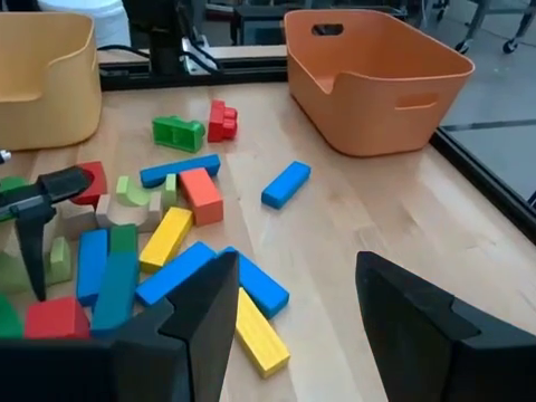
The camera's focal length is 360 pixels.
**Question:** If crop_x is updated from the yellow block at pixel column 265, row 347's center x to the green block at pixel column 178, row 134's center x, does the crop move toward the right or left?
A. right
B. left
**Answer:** B. left

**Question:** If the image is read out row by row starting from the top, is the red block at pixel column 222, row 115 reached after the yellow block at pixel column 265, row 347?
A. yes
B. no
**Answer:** B. no

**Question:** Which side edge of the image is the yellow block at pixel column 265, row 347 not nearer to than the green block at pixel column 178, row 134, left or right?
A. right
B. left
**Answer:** B. left

